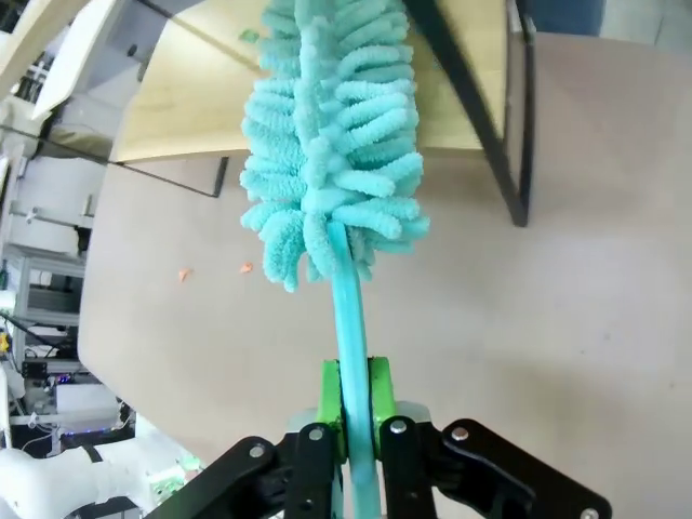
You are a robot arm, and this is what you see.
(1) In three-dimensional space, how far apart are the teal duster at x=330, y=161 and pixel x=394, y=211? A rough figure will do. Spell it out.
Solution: twenty-seven millimetres
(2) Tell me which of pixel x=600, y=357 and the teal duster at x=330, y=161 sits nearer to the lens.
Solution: the teal duster at x=330, y=161
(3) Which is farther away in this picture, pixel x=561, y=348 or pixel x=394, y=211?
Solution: pixel x=561, y=348
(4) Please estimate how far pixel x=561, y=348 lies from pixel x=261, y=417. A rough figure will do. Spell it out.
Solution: three hundred thirty-nine millimetres
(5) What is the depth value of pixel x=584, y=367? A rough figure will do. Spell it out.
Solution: two hundred sixty-four millimetres
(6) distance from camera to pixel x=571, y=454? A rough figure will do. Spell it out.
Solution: two hundred fifty-five millimetres
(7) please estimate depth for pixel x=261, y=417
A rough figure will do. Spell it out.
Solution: four hundred forty-four millimetres
